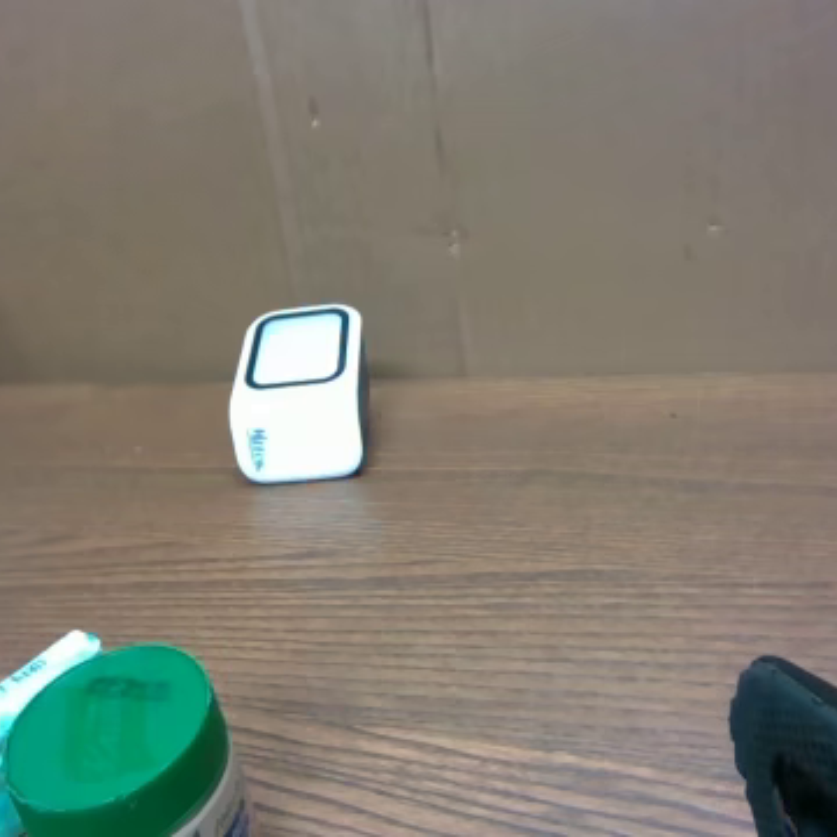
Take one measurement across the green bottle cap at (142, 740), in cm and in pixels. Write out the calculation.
Physical size ≈ 6.8 cm
Edge pixels: (8, 740), (226, 740)
Apparent size = 226 - 8 = 218 px
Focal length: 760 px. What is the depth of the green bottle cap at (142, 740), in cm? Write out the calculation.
Distance = focal length · physical size / apparent size = 760 · 6.8 / 218 = 23.7 cm
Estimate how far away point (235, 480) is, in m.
0.54
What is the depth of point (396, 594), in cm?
40.2
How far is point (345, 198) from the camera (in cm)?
61.7
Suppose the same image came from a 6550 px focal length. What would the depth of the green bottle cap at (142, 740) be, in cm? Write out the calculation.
Distance = focal length · physical size / apparent size = 6550 · 6.8 / 218 = 204.3 cm
